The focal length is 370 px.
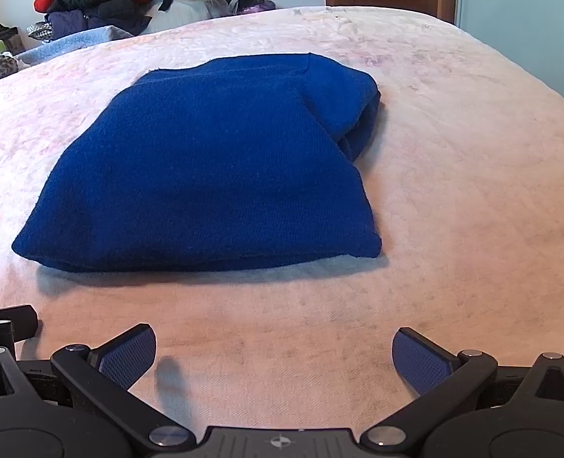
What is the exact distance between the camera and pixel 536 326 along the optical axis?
145mm

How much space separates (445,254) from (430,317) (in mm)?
43

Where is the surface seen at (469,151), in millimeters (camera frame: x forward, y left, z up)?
(258, -145, 61)

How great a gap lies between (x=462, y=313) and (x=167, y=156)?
0.606 ft

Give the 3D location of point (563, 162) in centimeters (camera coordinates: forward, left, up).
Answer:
(24.4, -23.7, 5.8)

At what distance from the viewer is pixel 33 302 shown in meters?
0.180

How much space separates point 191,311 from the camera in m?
0.174

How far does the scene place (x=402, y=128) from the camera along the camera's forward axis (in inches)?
11.30

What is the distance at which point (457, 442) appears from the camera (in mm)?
50

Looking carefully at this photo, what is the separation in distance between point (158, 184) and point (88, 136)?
0.306ft

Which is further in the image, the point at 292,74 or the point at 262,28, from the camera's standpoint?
the point at 262,28

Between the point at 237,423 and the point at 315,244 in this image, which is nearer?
the point at 237,423

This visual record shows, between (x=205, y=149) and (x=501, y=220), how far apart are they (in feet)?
0.609

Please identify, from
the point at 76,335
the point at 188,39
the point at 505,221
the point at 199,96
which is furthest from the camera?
the point at 188,39

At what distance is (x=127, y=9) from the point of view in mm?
1485

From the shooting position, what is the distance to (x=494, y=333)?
0.483ft

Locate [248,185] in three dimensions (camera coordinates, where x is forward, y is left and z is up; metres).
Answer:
(0.197, 0.018, 0.023)

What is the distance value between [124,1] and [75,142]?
5.686 feet

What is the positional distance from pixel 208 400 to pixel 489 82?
0.431 meters

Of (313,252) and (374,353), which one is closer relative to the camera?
(374,353)

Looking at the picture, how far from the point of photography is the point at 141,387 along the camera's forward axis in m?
0.143

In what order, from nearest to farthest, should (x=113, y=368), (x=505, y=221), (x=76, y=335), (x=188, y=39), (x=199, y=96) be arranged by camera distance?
(x=113, y=368), (x=76, y=335), (x=505, y=221), (x=199, y=96), (x=188, y=39)

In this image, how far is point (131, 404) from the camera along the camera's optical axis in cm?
6.4
